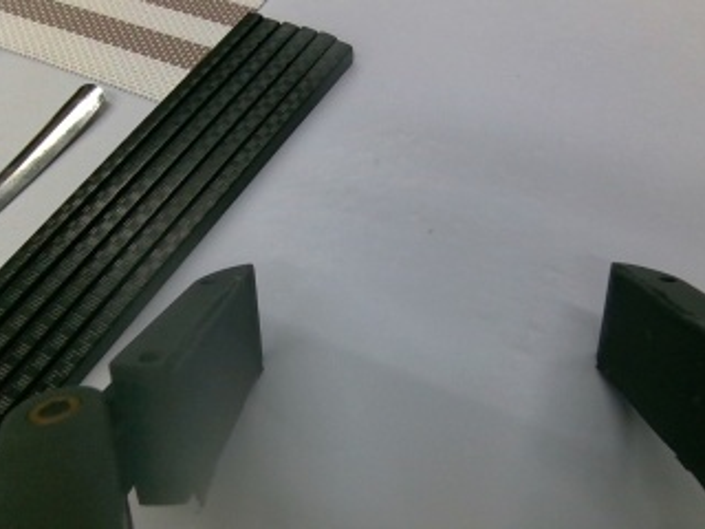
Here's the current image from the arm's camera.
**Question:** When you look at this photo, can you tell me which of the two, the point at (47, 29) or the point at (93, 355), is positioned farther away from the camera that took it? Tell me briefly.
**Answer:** The point at (47, 29) is farther.

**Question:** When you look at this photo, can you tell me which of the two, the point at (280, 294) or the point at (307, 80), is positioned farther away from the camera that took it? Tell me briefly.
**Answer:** The point at (307, 80) is farther.

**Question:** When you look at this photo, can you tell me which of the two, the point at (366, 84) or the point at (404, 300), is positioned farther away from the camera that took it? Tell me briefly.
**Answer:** The point at (366, 84) is farther.

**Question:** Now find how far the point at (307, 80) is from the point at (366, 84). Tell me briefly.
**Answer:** I'd say 18 mm.

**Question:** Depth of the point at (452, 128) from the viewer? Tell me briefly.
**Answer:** Estimated at 133 mm.

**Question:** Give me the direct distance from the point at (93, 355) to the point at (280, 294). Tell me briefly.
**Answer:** ~42 mm

